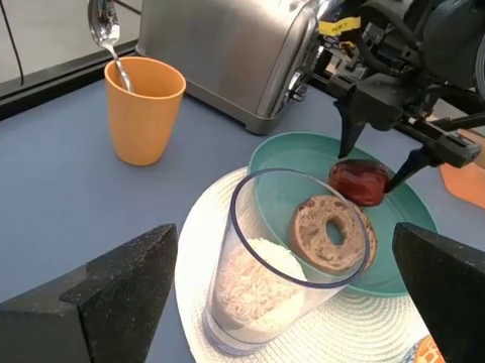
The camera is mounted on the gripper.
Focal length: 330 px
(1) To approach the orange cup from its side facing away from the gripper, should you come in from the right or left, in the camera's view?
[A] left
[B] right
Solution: [A] left
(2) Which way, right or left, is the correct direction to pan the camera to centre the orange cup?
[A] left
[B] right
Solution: [A] left
